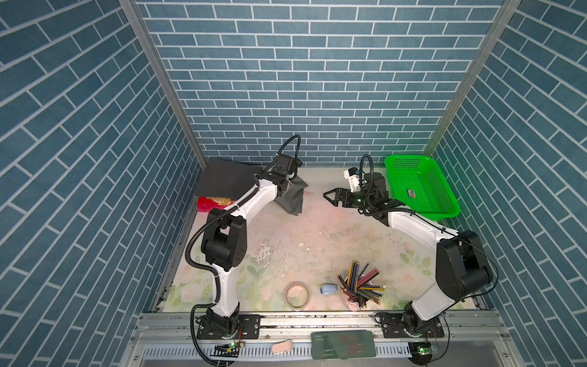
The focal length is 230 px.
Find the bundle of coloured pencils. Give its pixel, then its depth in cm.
(356, 285), 76.0 cm
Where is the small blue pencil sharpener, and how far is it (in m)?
(325, 289), 0.799 m
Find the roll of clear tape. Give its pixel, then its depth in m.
(297, 296), 0.817 m
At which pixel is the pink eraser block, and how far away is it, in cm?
(285, 345), 69.5 cm
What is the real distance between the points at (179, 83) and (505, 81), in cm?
119.4
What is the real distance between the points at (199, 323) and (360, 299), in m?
0.54
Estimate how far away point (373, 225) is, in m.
1.01
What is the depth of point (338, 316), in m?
0.78
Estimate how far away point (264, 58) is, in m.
0.84
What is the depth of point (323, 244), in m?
0.95
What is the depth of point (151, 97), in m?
0.83
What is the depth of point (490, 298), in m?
0.81
